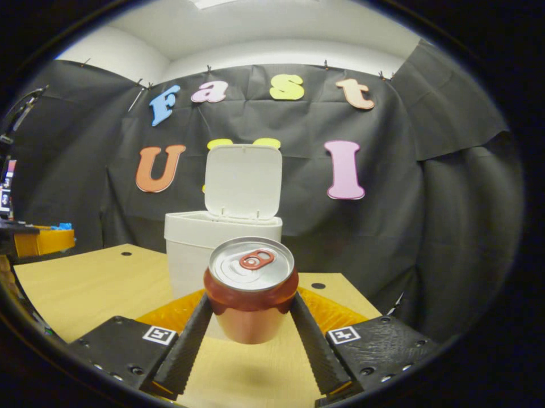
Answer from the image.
The camera depth at the surface at (229, 204) is 44.2 cm.
The red pop can seen at (251, 294) appears at a camera distance of 9.6 cm.
Between the surface at (190, 164) and the bin seen at (189, 238), the object deeper in the scene is the surface at (190, 164).
Comparing how far the surface at (270, 183) and the surface at (291, 219) are from the camera, the nearer is the surface at (270, 183).
For the surface at (288, 106) versus the surface at (232, 276), closer to the camera is the surface at (232, 276).
The depth of the surface at (167, 218) is 25.9 cm.
